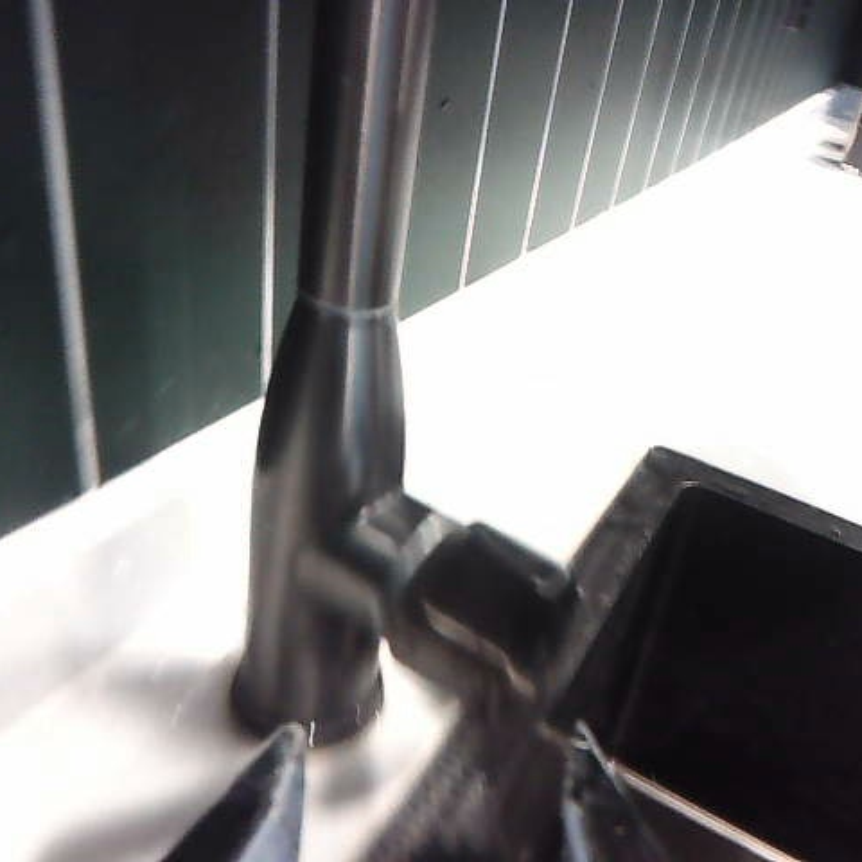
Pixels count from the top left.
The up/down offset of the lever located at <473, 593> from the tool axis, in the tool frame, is 5 cm down.
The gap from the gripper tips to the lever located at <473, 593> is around 10 cm.
